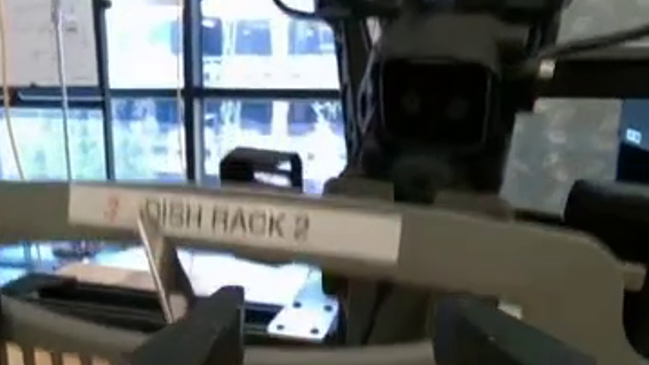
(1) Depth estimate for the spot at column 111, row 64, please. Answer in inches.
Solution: 124.1 in
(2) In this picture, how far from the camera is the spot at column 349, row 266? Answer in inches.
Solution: 6.8 in
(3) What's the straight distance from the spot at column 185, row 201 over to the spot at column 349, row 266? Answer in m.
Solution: 0.054 m
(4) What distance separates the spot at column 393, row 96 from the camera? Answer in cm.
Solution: 25.2 cm
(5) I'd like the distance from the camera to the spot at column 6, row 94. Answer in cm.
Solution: 315.0 cm
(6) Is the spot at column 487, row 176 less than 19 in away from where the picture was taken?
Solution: yep
